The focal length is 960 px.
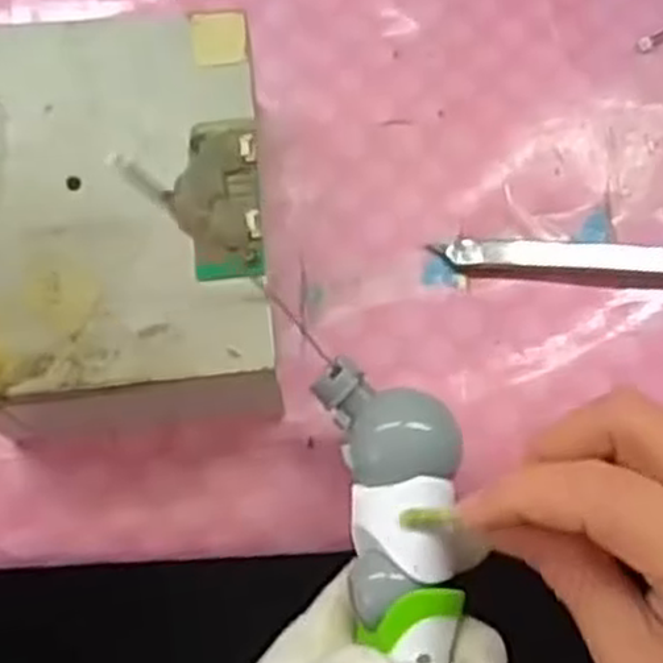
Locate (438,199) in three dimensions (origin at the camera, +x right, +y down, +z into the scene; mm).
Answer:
(40, -49, 356)

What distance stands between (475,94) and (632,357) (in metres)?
0.119

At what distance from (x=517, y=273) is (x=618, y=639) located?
0.440ft

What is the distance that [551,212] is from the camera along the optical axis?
0.354 meters

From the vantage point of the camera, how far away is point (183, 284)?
290mm

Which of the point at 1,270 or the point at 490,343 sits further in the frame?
the point at 490,343

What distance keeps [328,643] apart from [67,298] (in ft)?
0.419

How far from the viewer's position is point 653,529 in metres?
0.241

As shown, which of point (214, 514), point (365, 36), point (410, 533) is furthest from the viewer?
point (365, 36)

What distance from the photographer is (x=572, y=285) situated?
34.1 centimetres

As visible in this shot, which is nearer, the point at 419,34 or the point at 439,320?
the point at 439,320

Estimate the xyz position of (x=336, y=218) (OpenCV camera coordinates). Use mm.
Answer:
(2, -42, 356)

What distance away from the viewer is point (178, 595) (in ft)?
2.141

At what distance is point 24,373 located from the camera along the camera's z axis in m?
0.282

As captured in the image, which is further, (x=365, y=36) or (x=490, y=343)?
(x=365, y=36)

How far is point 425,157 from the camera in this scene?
362mm

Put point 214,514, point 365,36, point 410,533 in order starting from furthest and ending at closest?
1. point 365,36
2. point 214,514
3. point 410,533

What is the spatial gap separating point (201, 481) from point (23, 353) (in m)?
0.077

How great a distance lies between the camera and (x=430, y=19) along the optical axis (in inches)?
14.90

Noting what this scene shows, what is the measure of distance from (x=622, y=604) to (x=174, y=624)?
44.2 cm

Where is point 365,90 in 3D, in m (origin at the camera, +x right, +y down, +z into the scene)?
(0.014, -0.094, 0.372)

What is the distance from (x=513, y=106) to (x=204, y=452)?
0.574ft

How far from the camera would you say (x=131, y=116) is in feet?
1.009
